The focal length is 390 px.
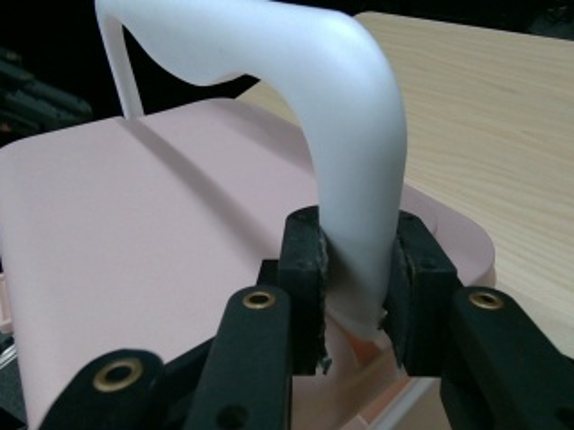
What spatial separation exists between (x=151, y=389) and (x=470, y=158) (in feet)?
1.229

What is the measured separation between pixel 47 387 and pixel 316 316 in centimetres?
6.7

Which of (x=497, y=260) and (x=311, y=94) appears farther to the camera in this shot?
(x=497, y=260)

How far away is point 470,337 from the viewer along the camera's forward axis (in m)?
0.062

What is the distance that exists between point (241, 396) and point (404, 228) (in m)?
0.059

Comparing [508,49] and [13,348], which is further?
[13,348]

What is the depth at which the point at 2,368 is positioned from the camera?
1200 millimetres

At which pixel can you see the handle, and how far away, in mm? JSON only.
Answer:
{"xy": [332, 135], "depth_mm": 79}

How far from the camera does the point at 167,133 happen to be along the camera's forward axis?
238 mm

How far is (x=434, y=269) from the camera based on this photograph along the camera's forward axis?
2.91 inches

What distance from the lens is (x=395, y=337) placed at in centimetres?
8.6

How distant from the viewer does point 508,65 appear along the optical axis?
0.439 m

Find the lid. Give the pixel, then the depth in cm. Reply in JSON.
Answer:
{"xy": [153, 242], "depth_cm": 16.8}

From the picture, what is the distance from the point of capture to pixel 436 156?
38.1cm

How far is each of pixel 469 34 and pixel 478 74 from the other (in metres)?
0.099

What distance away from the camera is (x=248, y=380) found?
5.4 centimetres

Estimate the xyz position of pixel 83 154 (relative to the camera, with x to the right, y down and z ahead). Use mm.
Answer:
(-112, -33, 223)

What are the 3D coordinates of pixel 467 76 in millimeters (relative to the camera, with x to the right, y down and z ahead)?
(216, -167, 449)

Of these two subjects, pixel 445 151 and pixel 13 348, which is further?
pixel 13 348
